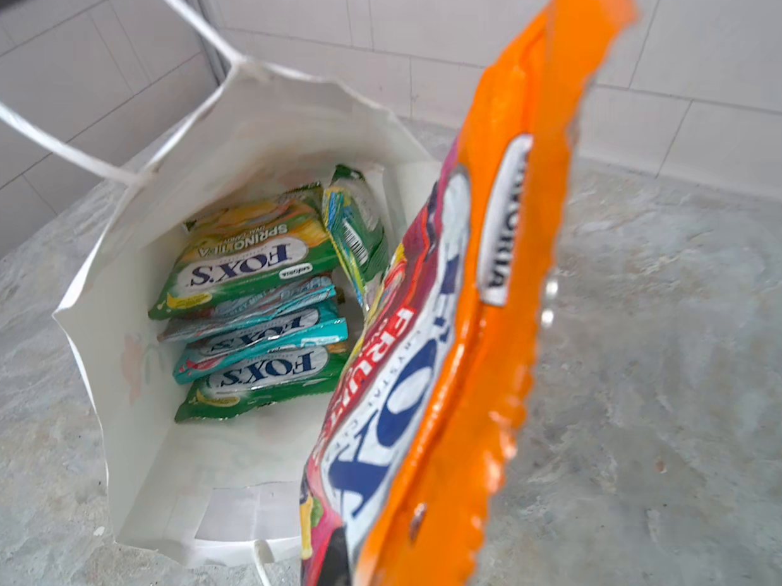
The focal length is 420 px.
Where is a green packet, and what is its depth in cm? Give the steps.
Location: (277, 377)
Edge pixels: (254, 358), (266, 404)
Apparent size = sqrt((266 - 254)^2 + (404 - 358)^2) = 48 px
True size: about 3.5 cm
Distance from the camera = focal length * true size / apparent size = 420 * 3.5 / 48 = 30.6 cm
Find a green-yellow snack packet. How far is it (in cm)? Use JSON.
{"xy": [256, 245], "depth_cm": 29.4}
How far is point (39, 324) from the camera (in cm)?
50.4
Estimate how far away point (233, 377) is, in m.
0.312
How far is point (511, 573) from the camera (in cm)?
29.2
